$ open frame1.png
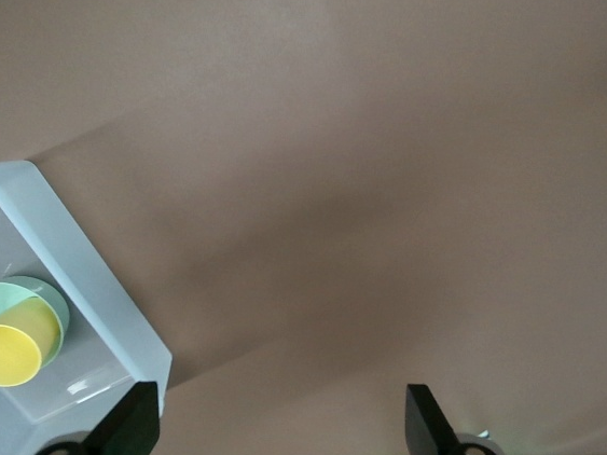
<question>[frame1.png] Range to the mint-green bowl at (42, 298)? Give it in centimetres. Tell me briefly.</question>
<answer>About 48.9 cm from the camera.</answer>
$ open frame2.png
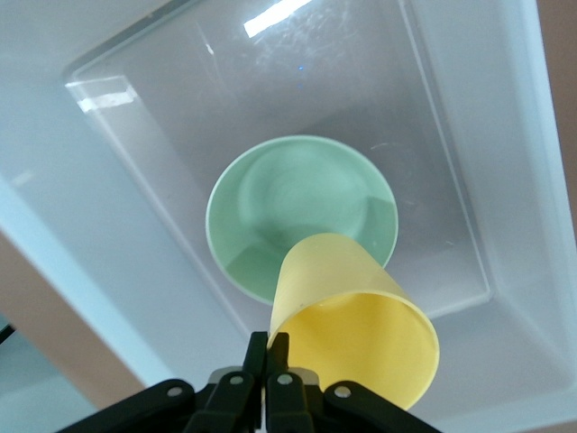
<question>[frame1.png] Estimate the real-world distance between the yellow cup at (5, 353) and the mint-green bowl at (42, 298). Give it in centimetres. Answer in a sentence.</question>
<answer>It comes to 7.3 cm.</answer>
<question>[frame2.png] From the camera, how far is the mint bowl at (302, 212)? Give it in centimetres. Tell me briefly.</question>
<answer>Maybe 26.4 cm.</answer>
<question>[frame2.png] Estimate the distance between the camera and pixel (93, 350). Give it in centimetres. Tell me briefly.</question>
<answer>34.1 cm or so.</answer>
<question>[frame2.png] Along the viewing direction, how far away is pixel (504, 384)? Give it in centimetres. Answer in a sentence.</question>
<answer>That's 25.4 cm.</answer>
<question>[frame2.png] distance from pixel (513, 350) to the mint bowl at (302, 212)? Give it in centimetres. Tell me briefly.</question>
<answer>About 19.8 cm, straight-line.</answer>
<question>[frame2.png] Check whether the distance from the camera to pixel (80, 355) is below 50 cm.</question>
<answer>Yes.</answer>
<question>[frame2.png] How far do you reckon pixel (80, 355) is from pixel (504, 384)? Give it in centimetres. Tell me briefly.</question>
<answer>Close to 37.8 cm.</answer>
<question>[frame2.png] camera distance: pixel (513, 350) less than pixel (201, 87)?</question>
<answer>No.</answer>
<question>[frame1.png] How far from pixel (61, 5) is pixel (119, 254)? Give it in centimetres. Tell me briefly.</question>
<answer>Roughly 27.6 cm.</answer>
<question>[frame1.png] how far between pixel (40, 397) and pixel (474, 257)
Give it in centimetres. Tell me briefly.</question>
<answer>Roughly 62.4 cm in a straight line.</answer>
